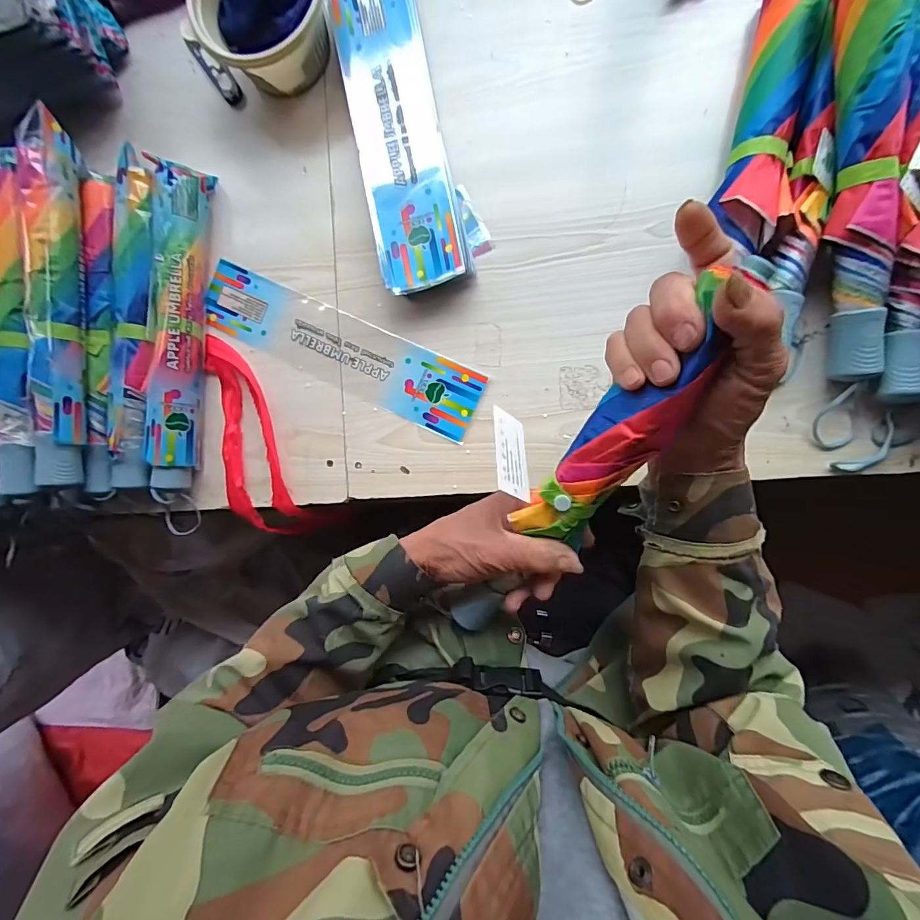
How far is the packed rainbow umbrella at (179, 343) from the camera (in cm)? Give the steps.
Endpoints: (179, 165), (170, 491)
Real span ~ 35.3 cm
Apparent span = sqrt((179 - 170)**2 + (491 - 165)**2) = 326 px
Focal length ~ 440 px
Distance from the camera = focal length * real span / apparent span = 440 * 35.3 / 326 = 47.6 cm
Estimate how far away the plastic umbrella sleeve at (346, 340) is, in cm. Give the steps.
Endpoints: (207, 290), (475, 412)
Real span ~ 32.3 cm
Apparent span = sqrt((475 - 207)**2 + (412 - 290)**2) = 294 px
Distance from the camera = focal length * real span / apparent span = 440 * 32.3 / 294 = 48.3 cm
